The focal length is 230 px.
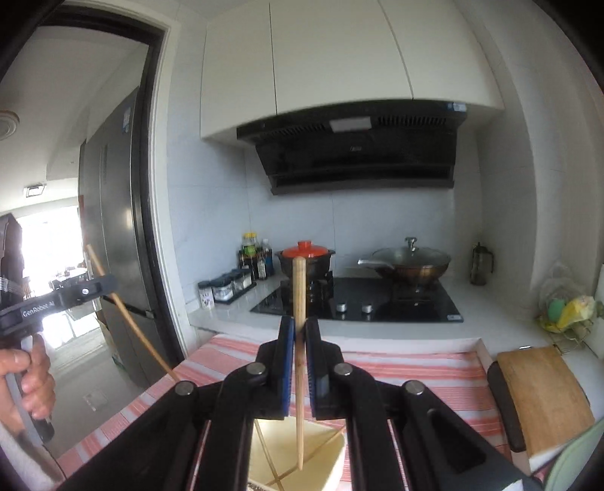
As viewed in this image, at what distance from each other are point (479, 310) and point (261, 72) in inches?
48.19

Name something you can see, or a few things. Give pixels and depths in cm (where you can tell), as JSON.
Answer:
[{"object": "orange-lidded pot", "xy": [307, 254]}, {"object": "fridge", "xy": [110, 246], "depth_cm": 91.2}, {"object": "black hob", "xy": [359, 298], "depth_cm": 86.5}, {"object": "wooden cutting board", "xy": [544, 393]}, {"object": "lidded wok", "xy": [412, 261], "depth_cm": 71.0}, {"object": "red-striped cloth", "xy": [415, 366], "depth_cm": 51.3}]

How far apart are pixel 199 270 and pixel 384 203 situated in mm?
893

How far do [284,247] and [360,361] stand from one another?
80.5 centimetres

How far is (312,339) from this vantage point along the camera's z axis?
0.328 ft

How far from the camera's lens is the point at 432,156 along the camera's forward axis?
769 mm

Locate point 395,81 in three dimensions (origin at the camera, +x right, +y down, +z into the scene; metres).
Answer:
(0.333, -0.613, 0.559)

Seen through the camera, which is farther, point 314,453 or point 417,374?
point 417,374

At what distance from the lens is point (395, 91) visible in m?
0.57

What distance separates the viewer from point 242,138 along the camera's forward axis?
818 millimetres

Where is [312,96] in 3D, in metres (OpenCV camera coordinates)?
(0.050, -0.584, 0.671)

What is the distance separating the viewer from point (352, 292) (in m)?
0.93

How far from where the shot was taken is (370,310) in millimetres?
730

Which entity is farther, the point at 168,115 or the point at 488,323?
the point at 168,115

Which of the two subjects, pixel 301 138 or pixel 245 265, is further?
pixel 245 265

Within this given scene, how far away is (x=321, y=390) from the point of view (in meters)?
0.07

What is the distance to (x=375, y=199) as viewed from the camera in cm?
104.6

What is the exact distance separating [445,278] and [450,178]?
0.47 metres
